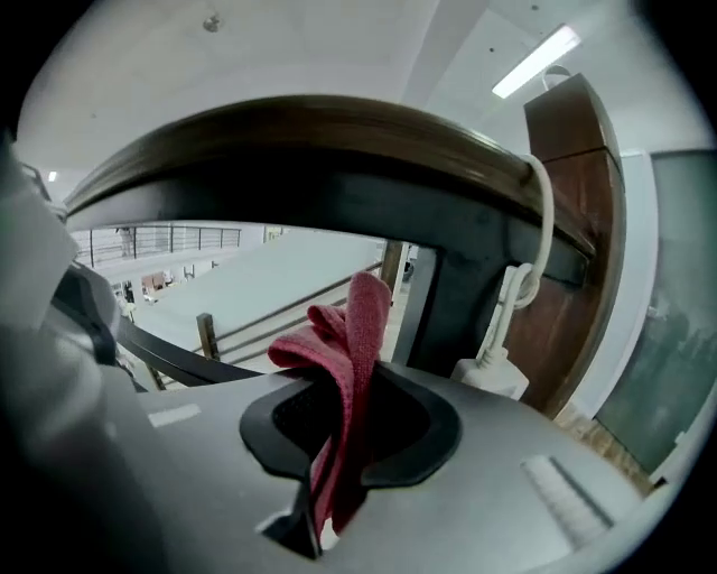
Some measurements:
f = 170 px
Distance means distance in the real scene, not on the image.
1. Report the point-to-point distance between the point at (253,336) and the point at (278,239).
About 1.02 m apart.
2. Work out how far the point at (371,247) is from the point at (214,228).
Best guess: 6.78 m.
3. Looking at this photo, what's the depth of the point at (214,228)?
It's 5.02 m away.
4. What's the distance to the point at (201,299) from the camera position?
It's 1.47 m away.
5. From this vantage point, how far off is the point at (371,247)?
About 1.40 m from the camera.
